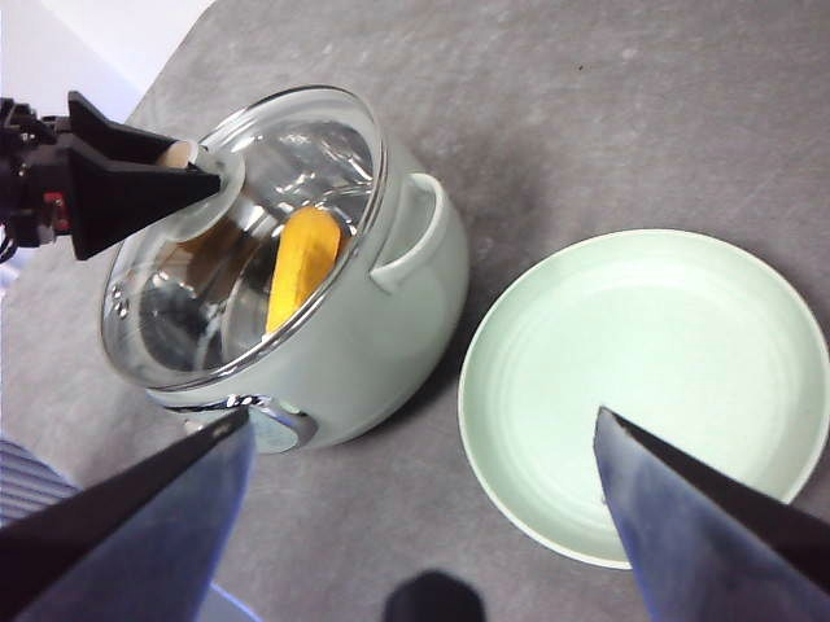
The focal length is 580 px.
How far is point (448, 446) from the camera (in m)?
0.395
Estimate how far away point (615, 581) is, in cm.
30.7
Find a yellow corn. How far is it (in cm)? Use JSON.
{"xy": [302, 264], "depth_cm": 42.9}
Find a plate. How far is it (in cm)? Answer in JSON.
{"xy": [647, 388], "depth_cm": 34.3}
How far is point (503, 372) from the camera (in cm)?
39.0
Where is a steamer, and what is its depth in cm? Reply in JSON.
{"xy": [388, 325], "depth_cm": 35.5}
